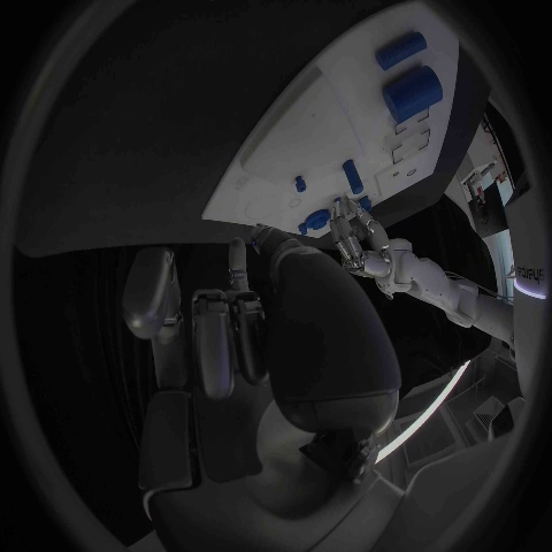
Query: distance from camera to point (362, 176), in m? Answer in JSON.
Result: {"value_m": 0.234}
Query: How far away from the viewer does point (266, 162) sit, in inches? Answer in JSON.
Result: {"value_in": 5.9}
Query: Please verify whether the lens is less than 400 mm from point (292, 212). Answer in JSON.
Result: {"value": true}
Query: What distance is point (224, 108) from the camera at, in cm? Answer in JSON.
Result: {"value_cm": 10.1}
